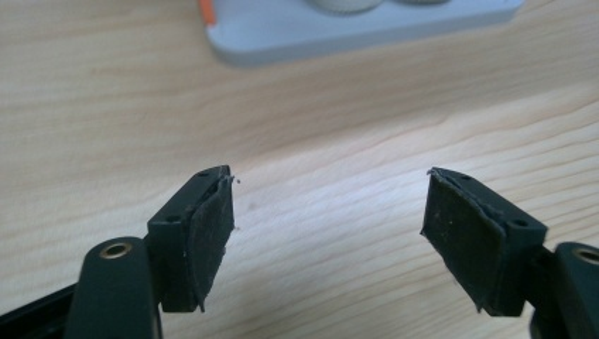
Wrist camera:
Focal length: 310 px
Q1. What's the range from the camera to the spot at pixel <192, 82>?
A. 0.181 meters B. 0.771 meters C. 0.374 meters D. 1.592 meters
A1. A.

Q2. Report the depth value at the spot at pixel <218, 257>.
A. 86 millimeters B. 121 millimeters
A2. A.

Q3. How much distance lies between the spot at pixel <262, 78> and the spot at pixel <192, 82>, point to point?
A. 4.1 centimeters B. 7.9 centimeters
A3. A.

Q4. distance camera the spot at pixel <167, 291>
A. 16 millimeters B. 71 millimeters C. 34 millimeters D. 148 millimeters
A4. B.

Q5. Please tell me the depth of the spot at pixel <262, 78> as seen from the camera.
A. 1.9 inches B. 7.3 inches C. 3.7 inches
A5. B.

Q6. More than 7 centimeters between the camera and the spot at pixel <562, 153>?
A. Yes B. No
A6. A.

